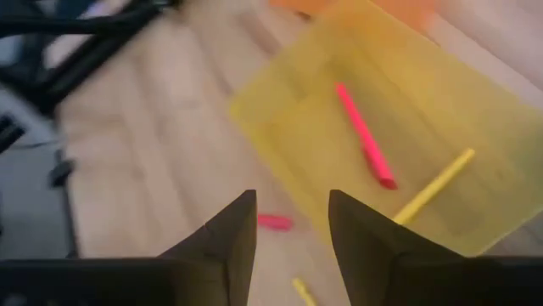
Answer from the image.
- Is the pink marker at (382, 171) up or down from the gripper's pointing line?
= down
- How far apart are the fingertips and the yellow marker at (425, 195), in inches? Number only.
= 8.3
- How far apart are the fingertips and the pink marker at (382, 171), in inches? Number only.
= 7.8
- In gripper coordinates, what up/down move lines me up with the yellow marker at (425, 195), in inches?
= 2.9 down
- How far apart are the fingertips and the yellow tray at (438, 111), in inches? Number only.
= 9.8
